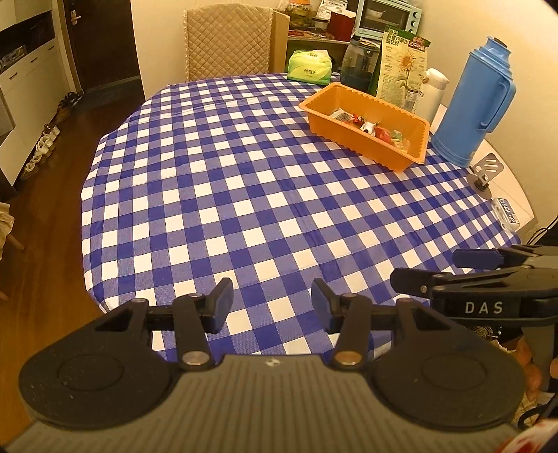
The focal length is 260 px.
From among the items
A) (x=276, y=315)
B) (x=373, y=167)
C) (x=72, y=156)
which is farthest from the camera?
(x=72, y=156)

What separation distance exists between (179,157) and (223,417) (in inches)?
18.96

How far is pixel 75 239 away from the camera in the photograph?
1172 millimetres

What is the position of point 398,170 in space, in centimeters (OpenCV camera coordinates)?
(25.8, -10.2, 48.0)

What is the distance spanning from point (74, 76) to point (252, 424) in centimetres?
353.4

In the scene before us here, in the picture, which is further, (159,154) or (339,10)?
(339,10)

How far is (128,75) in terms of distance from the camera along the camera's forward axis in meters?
2.379

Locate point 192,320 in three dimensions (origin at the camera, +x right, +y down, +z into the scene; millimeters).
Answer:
(-26, 33, 79)

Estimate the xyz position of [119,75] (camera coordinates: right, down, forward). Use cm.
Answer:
(-180.6, -171.4, 233.5)

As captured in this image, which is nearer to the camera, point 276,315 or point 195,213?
point 276,315

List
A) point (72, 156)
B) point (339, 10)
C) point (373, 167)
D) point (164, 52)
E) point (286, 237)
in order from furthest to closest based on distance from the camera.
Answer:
point (72, 156) → point (164, 52) → point (339, 10) → point (373, 167) → point (286, 237)

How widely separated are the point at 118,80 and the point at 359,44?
9.782 feet

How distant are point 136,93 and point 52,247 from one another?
1.855m

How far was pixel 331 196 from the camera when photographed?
433 millimetres

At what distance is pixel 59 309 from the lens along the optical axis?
918 millimetres

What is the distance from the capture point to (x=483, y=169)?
463 mm

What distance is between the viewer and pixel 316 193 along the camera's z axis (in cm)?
43.4

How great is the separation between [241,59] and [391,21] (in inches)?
36.31

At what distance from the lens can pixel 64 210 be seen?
4.178 ft

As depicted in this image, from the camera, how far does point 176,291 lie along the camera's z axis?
313mm

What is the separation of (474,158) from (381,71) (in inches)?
14.83

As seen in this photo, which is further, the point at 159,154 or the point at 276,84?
the point at 276,84

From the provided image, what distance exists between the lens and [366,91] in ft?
2.272
